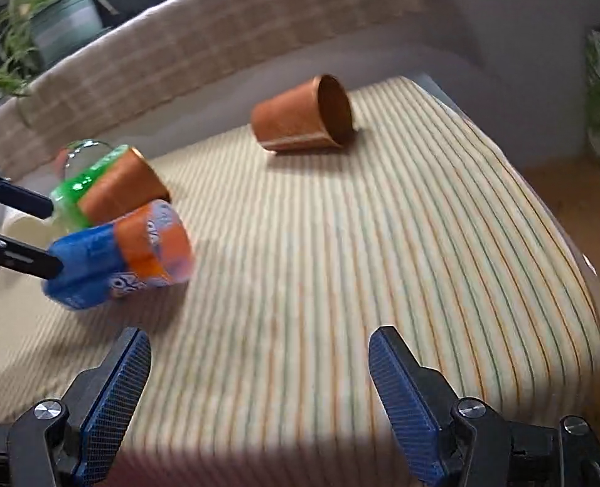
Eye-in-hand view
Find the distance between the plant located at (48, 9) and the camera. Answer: Roughly 465 millimeters
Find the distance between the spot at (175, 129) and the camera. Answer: Roughly 523 millimeters
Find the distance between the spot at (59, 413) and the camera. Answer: Roughly 67 millimeters
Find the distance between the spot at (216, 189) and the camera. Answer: Roughly 382 millimeters
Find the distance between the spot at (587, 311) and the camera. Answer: Roughly 158 millimeters
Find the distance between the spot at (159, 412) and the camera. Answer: Roughly 202 millimeters
